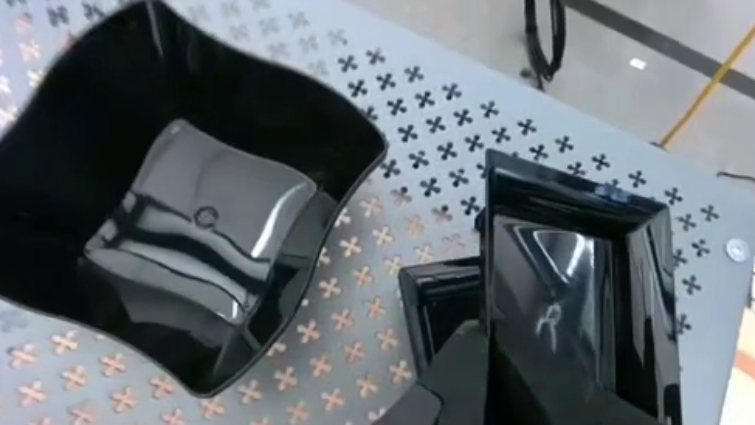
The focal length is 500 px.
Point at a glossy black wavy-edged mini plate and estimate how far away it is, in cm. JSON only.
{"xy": [137, 217], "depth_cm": 15.8}
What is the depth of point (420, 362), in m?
0.147
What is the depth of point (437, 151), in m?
0.184
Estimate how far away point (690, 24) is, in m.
1.500
